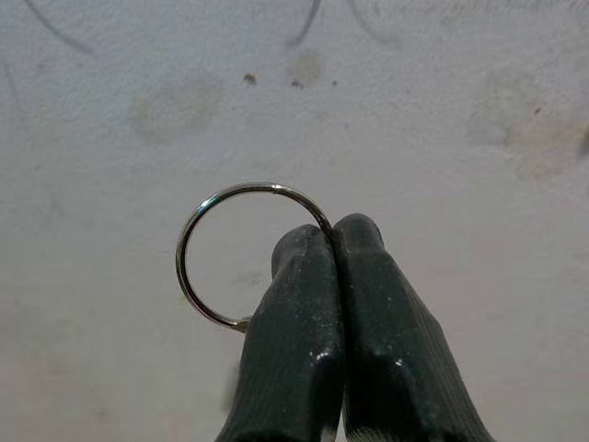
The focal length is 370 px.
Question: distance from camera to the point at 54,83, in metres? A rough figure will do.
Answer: Roughly 0.28 metres.

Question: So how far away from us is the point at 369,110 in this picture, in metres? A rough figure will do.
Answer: Roughly 0.27 metres.

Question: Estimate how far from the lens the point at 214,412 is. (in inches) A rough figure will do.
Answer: Roughly 17 inches.

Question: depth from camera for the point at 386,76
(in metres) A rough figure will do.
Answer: Roughly 0.26 metres.

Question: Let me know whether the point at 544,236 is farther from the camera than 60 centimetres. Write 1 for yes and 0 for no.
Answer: 0

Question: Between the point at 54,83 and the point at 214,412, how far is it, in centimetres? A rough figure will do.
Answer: Roughly 38 centimetres.

